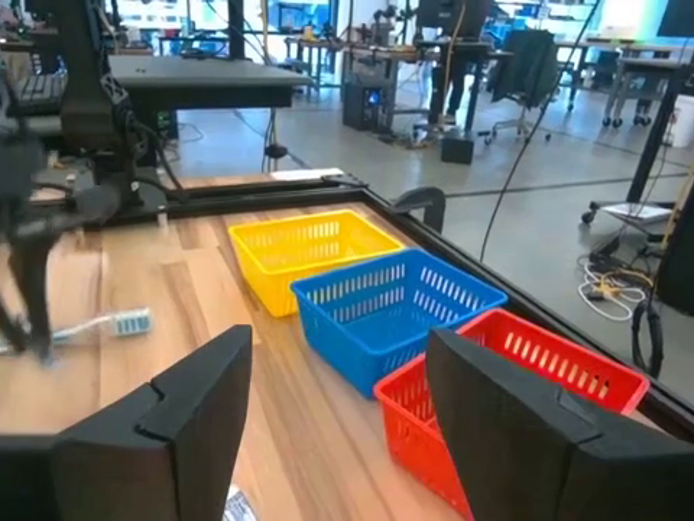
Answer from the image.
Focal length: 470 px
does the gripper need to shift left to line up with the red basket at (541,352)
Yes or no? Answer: no
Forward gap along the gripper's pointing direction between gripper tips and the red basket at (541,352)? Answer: Approximately 0.206 m.
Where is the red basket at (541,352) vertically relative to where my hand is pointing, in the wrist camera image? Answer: Estimate: 0.127 m down.
